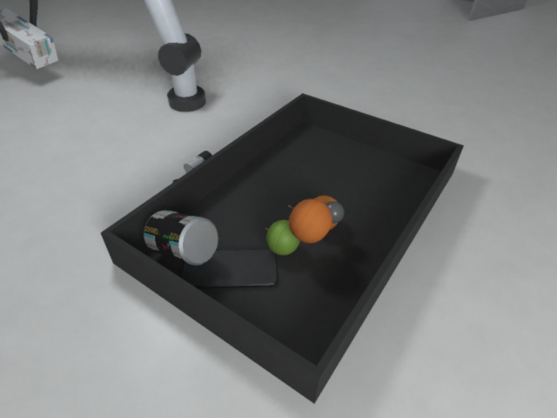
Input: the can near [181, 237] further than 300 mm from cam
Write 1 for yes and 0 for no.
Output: 1
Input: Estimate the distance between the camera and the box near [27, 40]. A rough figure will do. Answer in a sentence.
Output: Relative to the camera, the box near [27, 40] sits at a depth of 1058 mm.
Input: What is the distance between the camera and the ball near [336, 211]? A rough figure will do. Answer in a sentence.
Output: The range from the camera to the ball near [336, 211] is 649 mm.
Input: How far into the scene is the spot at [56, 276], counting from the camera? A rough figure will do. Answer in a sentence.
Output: The spot at [56, 276] lies at roughly 646 mm from the camera.
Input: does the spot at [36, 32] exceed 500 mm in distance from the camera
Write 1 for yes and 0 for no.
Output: 1
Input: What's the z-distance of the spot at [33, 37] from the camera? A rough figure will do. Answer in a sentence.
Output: Relative to the camera, the spot at [33, 37] sits at a depth of 1073 mm.
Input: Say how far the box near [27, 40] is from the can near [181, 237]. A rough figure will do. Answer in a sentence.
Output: As the crow flies, the box near [27, 40] to the can near [181, 237] is 874 mm.
